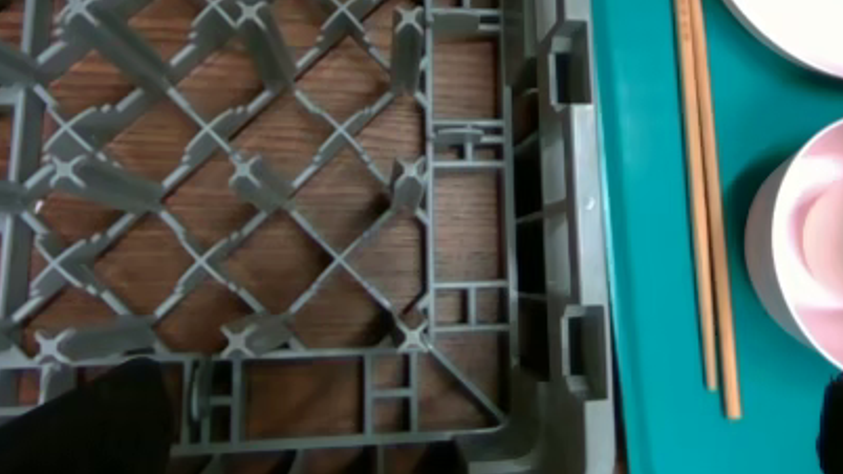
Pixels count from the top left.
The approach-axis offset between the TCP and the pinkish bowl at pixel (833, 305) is 18 cm.
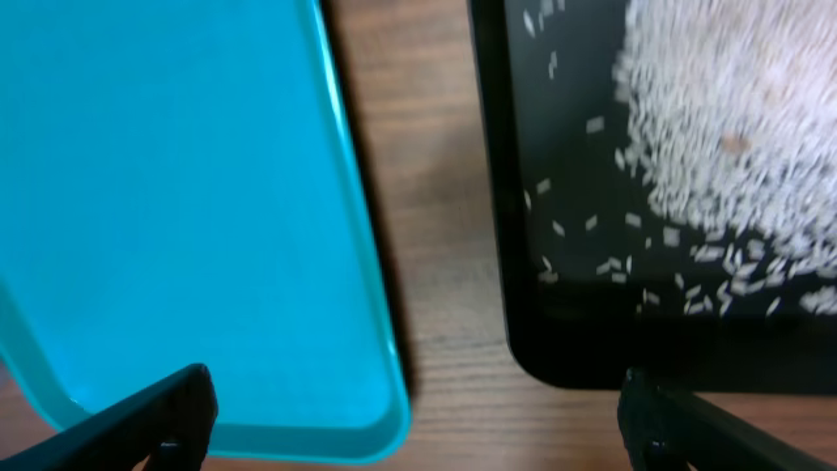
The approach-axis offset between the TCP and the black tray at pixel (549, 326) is 10 cm.
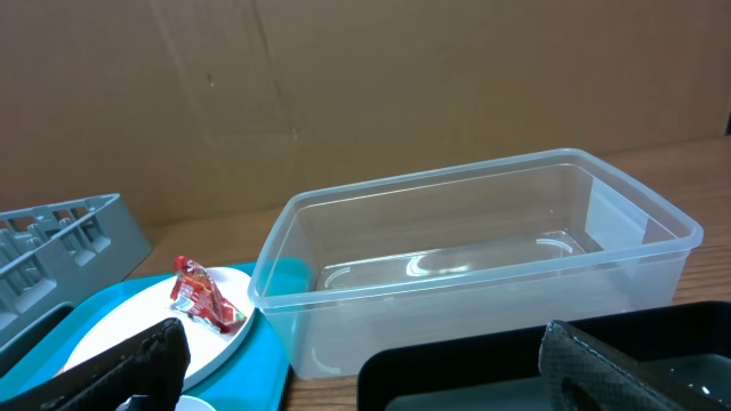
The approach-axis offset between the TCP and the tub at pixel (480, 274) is 14 cm.
